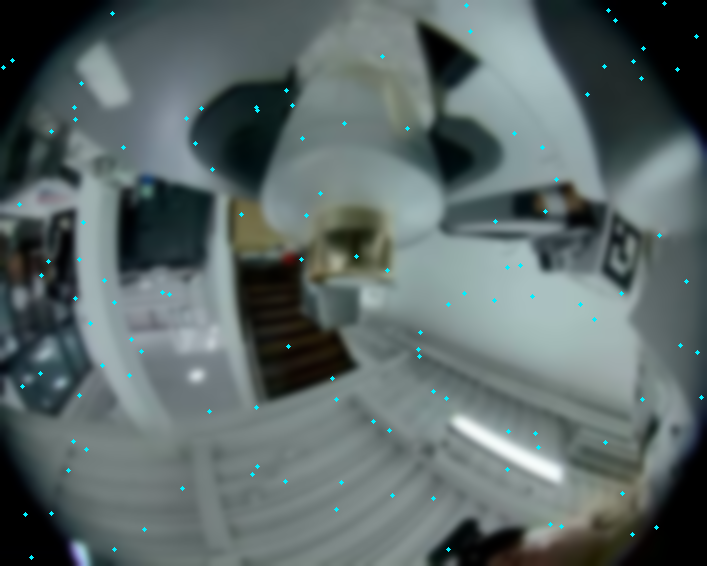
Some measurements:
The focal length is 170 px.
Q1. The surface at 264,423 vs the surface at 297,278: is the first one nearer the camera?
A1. yes

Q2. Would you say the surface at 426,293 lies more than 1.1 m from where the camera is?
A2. yes

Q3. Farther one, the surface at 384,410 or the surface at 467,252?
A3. the surface at 467,252

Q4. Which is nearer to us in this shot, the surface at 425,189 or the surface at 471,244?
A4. the surface at 425,189

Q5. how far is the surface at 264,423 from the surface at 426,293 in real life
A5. about 2.86 m

